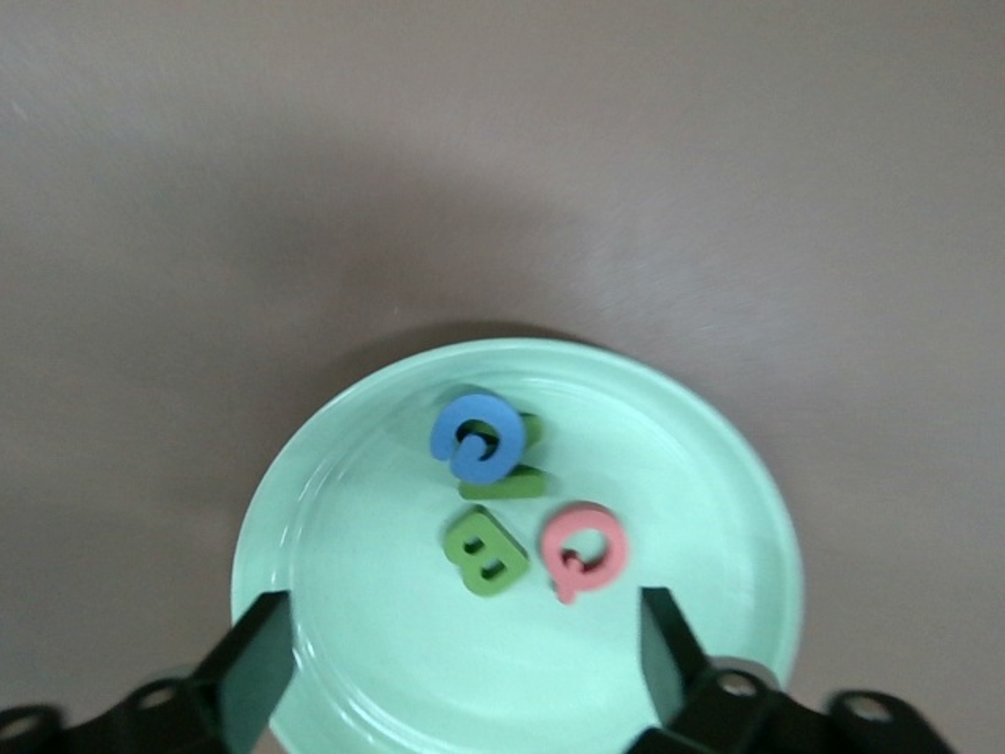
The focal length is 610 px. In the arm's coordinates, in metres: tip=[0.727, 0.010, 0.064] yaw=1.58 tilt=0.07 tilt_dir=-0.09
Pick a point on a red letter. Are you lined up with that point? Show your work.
Red letter: pixel (581, 550)
Going straight down, the gripper lands at: (475, 515)
Error right in the image ≈ 0.039 m
Error up in the image ≈ -0.017 m
Image right, in the arm's axes = (cos(yaw), sin(yaw)) = (cos(1.58), sin(1.58)) = (-0.009, 1.000)
Image up, in the arm's axes = (-sin(yaw), cos(yaw)) = (-1.000, -0.009)
Move = error right * image right + error up * image up = 0.039 * (-0.009, 1.000) + (-0.017) * (-1.000, -0.009) = (0.017, 0.039) m
Goal = tip + move = (0.727, 0.010) + (0.017, 0.039) = (0.744, 0.049) m
Length of the move = sqrt(0.017^2 + 0.039^2) = 0.043 m
Lined up (within 0.02 m)? 0.043 >= 0.02, so no
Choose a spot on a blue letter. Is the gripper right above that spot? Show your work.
Blue letter: pixel (476, 439)
Going straight down, the gripper lands at: (475, 515)
Error right in the image ≈ 0.001 m
Error up in the image ≈ 0.031 m
Image right, in the arm's axes = (cos(yaw), sin(yaw)) = (cos(1.58), sin(1.58)) = (-0.009, 1.000)
Image up, in the arm's axes = (-sin(yaw), cos(yaw)) = (-1.000, -0.009)
Move = error right * image right + error up * image up = 0.001 * (-0.009, 1.000) + 0.031 * (-1.000, -0.009) = (-0.031, 0.001) m
Goal = tip + move = (0.727, 0.010) + (-0.031, 0.001) = (0.696, 0.011) m
Length of the move = sqrt((-0.031)^2 + 0.001^2) = 0.031 m
Lined up (within 0.02 m)? 0.031 >= 0.02, so no
